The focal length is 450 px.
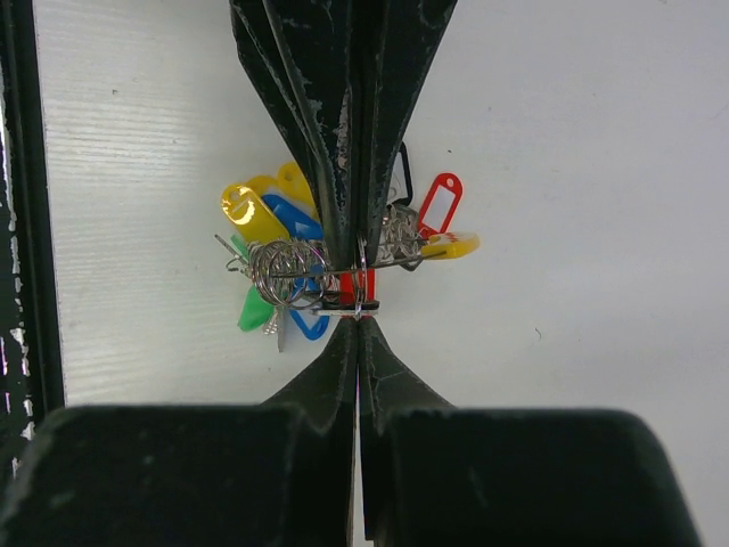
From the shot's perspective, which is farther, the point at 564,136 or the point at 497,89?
the point at 564,136

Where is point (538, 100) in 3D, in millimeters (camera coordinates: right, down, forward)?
(128, -128, 326)

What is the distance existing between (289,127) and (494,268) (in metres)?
0.216

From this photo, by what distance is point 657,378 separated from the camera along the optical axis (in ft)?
1.243

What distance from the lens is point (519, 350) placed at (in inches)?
12.87

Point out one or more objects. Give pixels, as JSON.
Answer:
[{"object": "keyring", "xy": [299, 275]}]

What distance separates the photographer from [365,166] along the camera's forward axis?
0.378ft

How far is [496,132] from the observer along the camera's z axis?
313 millimetres

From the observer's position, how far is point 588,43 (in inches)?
13.40

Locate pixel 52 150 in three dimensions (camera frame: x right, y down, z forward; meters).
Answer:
(-0.157, -0.063, 0.222)

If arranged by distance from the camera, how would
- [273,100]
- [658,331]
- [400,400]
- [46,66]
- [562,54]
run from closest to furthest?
[400,400] < [273,100] < [46,66] < [562,54] < [658,331]

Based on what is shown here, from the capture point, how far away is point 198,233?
9.74 inches

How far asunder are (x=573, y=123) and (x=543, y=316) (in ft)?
0.489

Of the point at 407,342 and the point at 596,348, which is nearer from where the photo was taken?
the point at 407,342

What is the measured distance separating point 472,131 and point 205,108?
6.85 inches

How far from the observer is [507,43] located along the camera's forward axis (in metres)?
0.314

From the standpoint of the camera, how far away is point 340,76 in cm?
9.6

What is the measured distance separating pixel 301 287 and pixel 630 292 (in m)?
0.313
